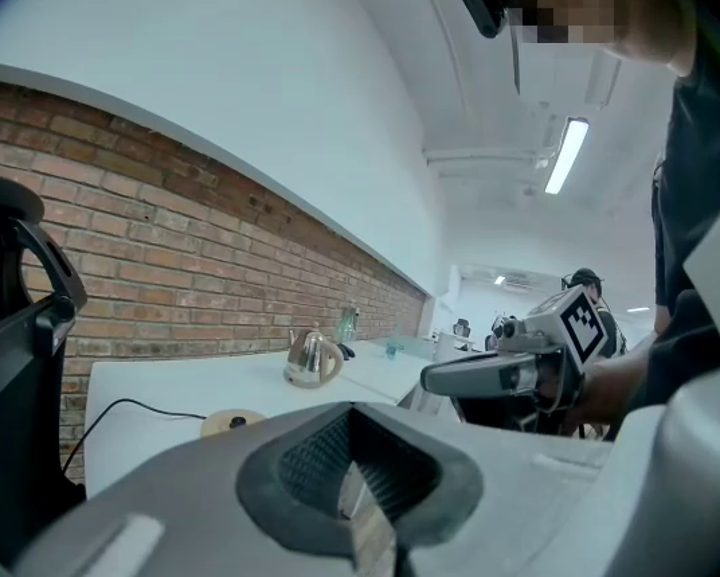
Operator: I need to know: is the kettle seen at <312, 355> over 30 centimetres from the camera?
Robot: Yes.
Operator: Could you estimate how far the spot at pixel <407, 417> is from the camera (centimeters)? Use a full sentence.
Robot: The scene depth at the spot at pixel <407, 417> is 8 centimetres.
Operator: is the spot at pixel <370, 330> behind the spot at pixel <251, 296> depth-wise
Robot: Yes.
Operator: For this photo, is the spot at pixel <452, 437> or the spot at pixel <207, 133> closer to the camera? Use a full sentence.
Robot: Between the spot at pixel <452, 437> and the spot at pixel <207, 133>, the lens is nearest to the spot at pixel <452, 437>.
Operator: Give the depth of the spot at pixel <255, 156> relative to the camera. Use centimeters. Use a full sentence.
Robot: The range from the camera to the spot at pixel <255, 156> is 57 centimetres.
Operator: Report the point-to-point distance between the kettle seen at <312, 355> and the spot at pixel <407, 417>. Use centimeters. Use a full sentence.
Robot: A string stretched from the kettle seen at <312, 355> to the spot at pixel <407, 417> would measure 64 centimetres.
Operator: I'd like the distance from the camera to the spot at pixel <400, 241>. Use centimeters. Use a full sentence.
Robot: The estimated depth of the spot at pixel <400, 241> from the camera is 175 centimetres.
Operator: Based on this photo, what's the distance between the spot at pixel <452, 437> and the spot at pixel <207, 133> (centimeters)? Use a full sentence.
Robot: The estimated distance from the spot at pixel <207, 133> to the spot at pixel <452, 437> is 77 centimetres.
